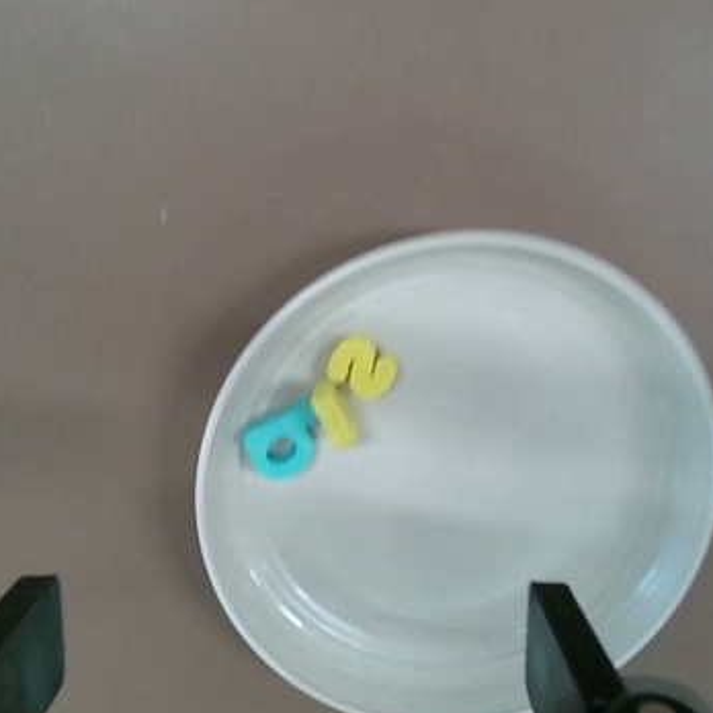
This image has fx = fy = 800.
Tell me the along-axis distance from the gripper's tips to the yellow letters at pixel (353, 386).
137 millimetres
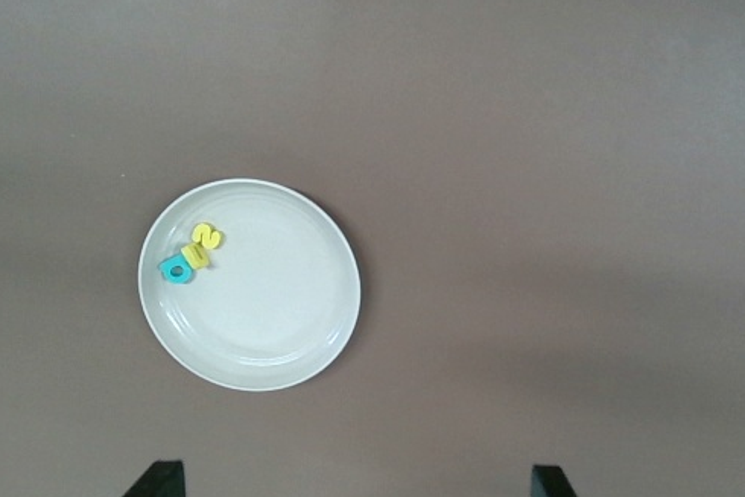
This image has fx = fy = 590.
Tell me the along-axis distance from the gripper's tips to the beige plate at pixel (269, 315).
390 millimetres
